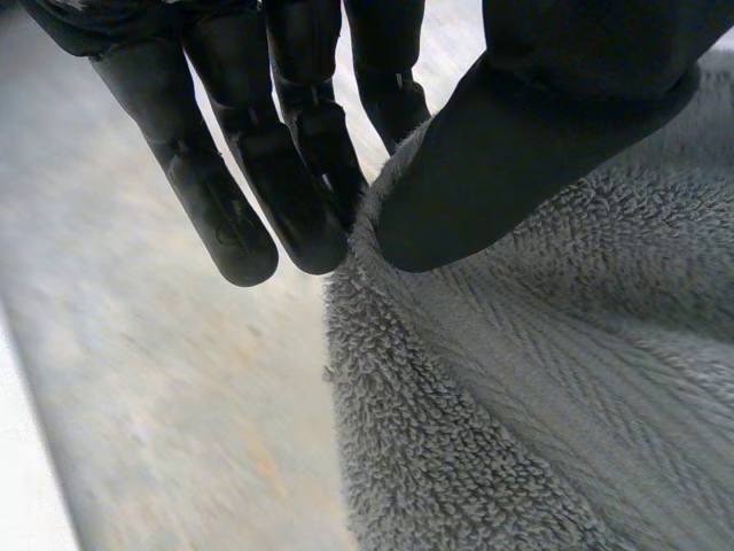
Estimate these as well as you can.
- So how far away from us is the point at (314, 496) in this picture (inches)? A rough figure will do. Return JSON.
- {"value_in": 20}
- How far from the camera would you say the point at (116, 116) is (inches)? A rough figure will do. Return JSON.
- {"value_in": 33}
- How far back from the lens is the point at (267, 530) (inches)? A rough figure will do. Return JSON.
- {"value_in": 20}
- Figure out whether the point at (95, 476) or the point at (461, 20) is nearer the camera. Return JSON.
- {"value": "point at (95, 476)"}
